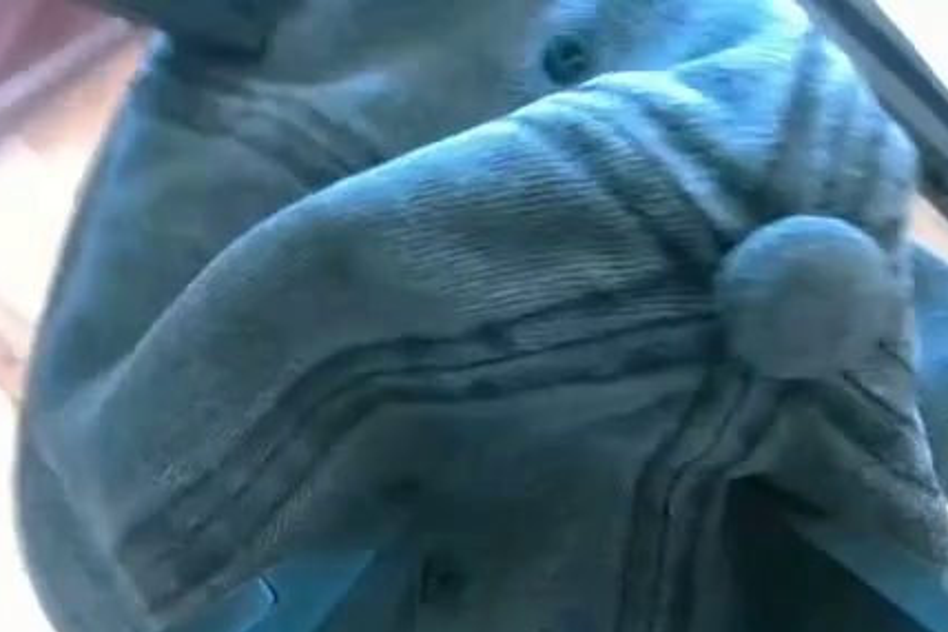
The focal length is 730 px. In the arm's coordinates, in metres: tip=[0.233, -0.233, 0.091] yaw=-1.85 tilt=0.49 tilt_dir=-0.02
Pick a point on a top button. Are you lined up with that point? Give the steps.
Top button: at (802, 291)
Where the gripper would land: (590, 519)
Gap right in the image ≈ 0.024 m
Gap up in the image ≈ 0.027 m
Image right, in the arm's axes = (cos(yaw), sin(yaw)) = (cos(-1.85), sin(-1.85)) = (-0.276, -0.961)
Image up, in the arm's axes = (-sin(yaw), cos(yaw)) = (0.961, -0.276)
Move = gap right · image right + gap up · image up = 0.024 · (-0.276, -0.961) + 0.027 · (0.961, -0.276) = (0.019, -0.031) m
New position = tip + move = (0.233, -0.233) + (0.019, -0.031) = (0.252, -0.264) m
Length of the move = √(0.019² + (-0.031)²) = 0.036 m
Lined up (within 0.02 m)? 0.036 ≥ 0.02, so no
